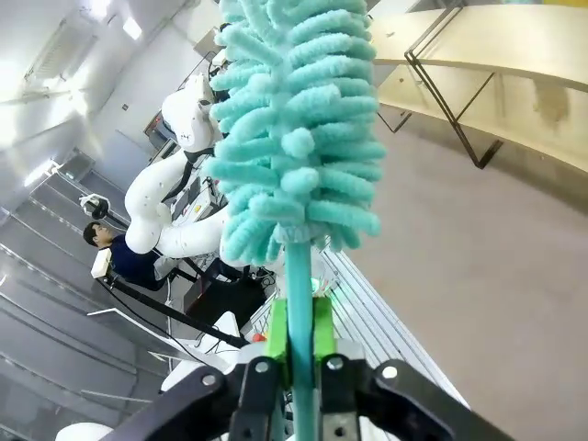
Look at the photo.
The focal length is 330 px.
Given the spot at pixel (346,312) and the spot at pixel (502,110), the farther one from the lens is the spot at pixel (346,312).
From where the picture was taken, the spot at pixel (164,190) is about 984mm away.
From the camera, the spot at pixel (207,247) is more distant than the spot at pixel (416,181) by 169mm.
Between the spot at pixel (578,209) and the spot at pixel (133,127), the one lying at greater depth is the spot at pixel (133,127).
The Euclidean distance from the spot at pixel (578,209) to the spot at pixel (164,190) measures 1089mm.
